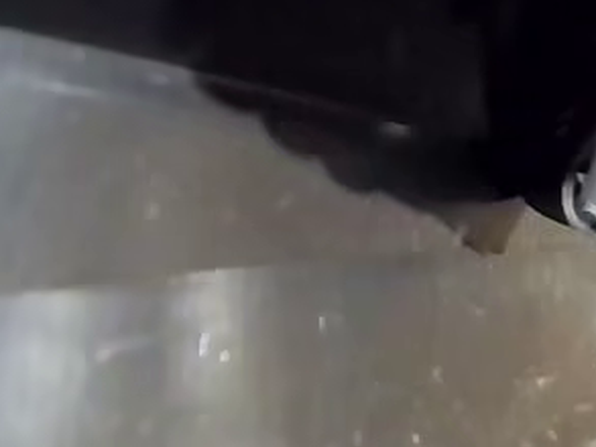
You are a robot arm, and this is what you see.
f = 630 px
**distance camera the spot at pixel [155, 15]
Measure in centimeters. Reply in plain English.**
Looks like 7.7 centimeters.

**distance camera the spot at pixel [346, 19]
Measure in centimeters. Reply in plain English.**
Looks like 8.9 centimeters.

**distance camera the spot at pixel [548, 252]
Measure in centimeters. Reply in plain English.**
Looks like 13.0 centimeters.

